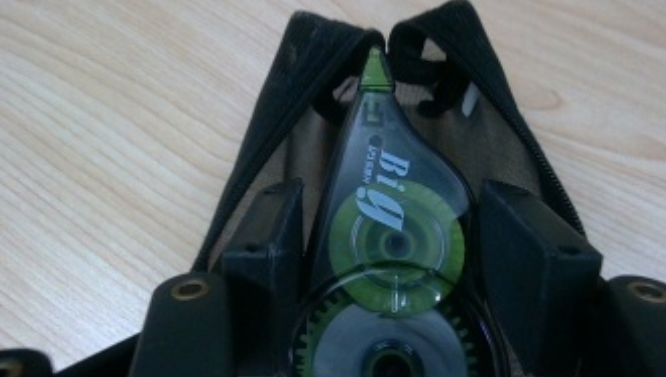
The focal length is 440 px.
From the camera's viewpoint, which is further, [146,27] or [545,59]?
[146,27]

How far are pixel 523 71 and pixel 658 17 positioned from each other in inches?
2.92

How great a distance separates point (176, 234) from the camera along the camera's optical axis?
189 mm

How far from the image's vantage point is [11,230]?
197mm

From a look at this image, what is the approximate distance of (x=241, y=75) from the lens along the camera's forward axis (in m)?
0.216

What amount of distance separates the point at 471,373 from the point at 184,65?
198 millimetres

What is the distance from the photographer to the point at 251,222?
83 mm

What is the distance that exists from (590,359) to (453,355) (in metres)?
0.022

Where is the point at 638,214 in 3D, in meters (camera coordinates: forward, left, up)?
(0.174, -0.124, -0.011)

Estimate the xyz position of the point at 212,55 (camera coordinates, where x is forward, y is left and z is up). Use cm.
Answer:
(22.2, 6.0, 6.7)

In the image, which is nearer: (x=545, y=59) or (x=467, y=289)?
(x=467, y=289)

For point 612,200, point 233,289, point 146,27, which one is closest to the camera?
point 233,289

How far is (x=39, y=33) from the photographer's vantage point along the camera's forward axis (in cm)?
23.8

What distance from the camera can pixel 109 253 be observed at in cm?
18.9

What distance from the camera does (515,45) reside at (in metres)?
0.208

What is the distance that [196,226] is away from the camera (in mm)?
189

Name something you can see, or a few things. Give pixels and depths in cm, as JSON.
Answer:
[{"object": "pouch", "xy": [265, 146], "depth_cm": 11.1}]

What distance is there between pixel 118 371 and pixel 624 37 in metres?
0.241
